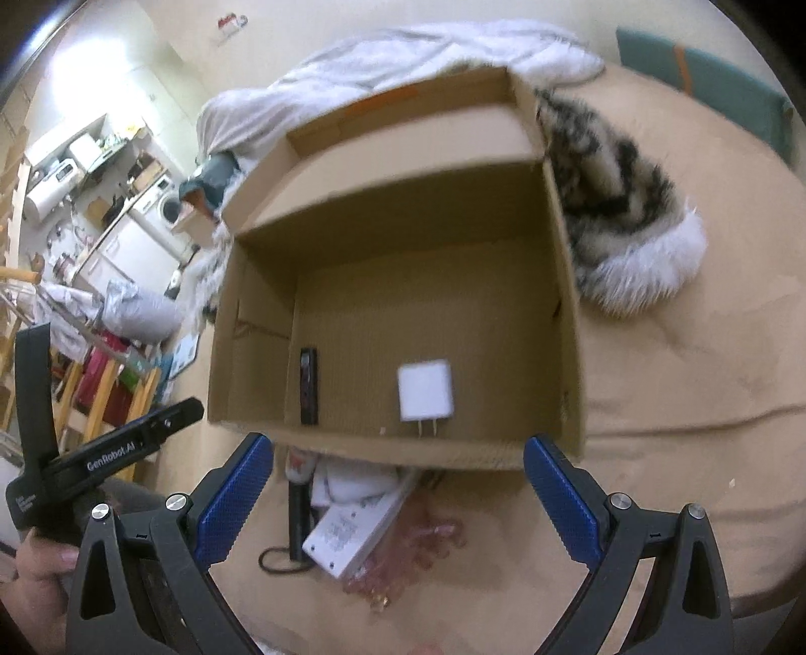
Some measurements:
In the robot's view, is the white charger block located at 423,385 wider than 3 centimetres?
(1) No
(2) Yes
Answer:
(2)
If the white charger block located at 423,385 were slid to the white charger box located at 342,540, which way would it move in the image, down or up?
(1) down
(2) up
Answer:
(1)
